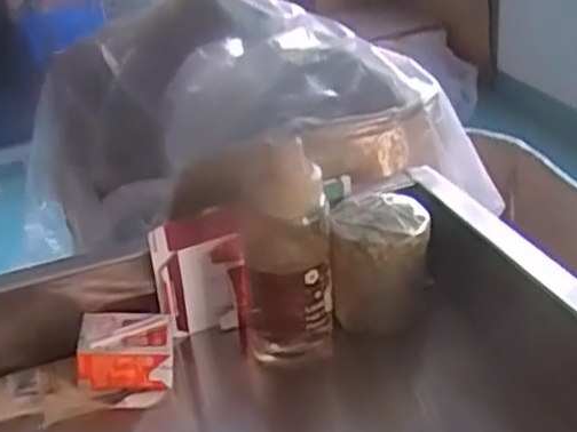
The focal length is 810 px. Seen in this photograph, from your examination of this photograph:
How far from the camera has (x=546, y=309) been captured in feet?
2.153

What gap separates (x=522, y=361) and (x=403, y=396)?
0.120 meters

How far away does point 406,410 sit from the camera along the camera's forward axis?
719 millimetres

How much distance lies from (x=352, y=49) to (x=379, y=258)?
1.149 ft

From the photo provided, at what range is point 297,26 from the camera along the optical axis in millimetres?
1070

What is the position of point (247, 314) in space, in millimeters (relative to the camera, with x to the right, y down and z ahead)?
(-41, 100, 824)

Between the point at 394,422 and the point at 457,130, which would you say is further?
the point at 457,130

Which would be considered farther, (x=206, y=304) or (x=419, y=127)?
(x=419, y=127)

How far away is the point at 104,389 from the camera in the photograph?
2.437 feet

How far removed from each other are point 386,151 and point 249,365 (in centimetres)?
31.4

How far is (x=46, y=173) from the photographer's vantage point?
4.595 feet

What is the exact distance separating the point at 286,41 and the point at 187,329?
0.404 meters

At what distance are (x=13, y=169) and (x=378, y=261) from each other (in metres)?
2.200

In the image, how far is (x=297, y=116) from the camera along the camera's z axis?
936 millimetres

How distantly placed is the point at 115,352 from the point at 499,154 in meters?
1.078

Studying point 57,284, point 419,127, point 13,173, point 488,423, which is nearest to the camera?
point 488,423

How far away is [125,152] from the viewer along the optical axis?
1.211 m

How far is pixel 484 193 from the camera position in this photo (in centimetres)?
116.9

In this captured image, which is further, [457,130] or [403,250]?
[457,130]

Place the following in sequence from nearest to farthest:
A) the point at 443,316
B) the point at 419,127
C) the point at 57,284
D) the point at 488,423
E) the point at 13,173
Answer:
the point at 488,423
the point at 443,316
the point at 57,284
the point at 419,127
the point at 13,173

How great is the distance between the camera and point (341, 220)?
77.8cm

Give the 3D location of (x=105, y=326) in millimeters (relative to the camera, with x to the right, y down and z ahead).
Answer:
(-174, 106, 772)

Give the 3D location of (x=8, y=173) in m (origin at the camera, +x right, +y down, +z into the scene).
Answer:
(-0.941, -0.144, 2.710)
